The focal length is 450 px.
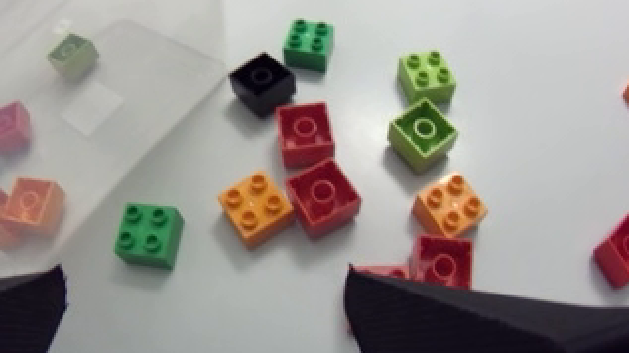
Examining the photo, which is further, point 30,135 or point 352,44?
point 352,44

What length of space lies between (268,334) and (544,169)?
20.5 centimetres

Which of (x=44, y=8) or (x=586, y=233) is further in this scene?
(x=586, y=233)

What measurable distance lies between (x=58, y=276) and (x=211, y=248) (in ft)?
0.53

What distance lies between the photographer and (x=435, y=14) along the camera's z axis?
34.7cm

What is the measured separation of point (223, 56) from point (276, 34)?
5.7 cm

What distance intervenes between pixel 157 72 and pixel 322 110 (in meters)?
0.10

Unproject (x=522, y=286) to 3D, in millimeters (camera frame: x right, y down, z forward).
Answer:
(125, 63, 240)

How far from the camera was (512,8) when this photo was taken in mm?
354

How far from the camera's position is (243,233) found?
23.7cm

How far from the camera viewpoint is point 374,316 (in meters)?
0.10

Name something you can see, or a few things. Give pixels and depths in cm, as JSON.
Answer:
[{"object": "green brick", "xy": [147, 231], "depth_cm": 23.7}]

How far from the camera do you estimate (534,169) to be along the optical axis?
277mm

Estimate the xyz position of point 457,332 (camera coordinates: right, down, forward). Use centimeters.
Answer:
(2.5, 2.5, 6.9)

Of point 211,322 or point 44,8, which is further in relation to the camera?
point 211,322

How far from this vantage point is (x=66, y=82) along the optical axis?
0.605ft

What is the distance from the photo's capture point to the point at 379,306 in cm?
9.5

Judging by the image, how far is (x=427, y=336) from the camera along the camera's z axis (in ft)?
0.25
